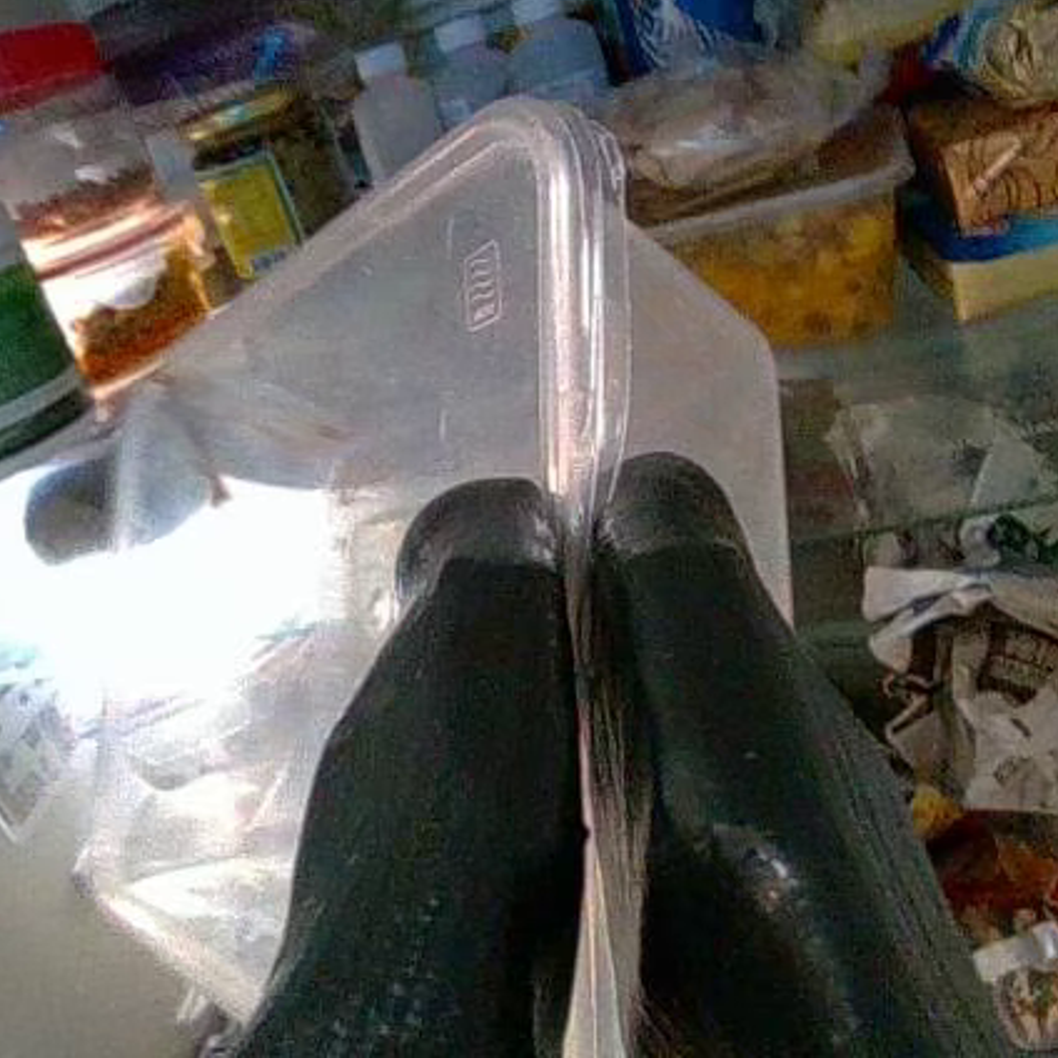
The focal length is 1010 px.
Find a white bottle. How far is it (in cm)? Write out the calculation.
Location: (393, 116)
Edges: (356, 119), (434, 100)
Size in the image = sqrt((434 - 356)^2 + (119 - 100)^2) = 80 px
Physical size: about 3.9 cm
Depth = focal length * physical size / size in the image = 1010 * 3.9 / 80 = 49.2 cm
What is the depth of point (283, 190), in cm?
43.0
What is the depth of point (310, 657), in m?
0.169
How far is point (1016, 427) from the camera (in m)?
0.395
